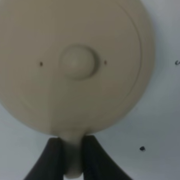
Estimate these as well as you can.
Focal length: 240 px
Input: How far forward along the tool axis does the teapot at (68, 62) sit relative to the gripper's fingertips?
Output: about 0.047m
